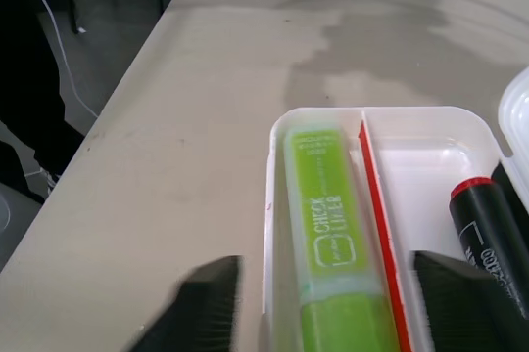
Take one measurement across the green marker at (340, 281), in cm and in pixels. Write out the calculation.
Real size: about 2.5 cm
Endpoints: (299, 287), (379, 277)
Apparent size = sqrt((379 - 299)^2 + (287 - 277)^2) = 81 px
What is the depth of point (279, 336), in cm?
12.8
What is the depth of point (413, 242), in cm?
14.8
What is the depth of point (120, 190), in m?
0.165
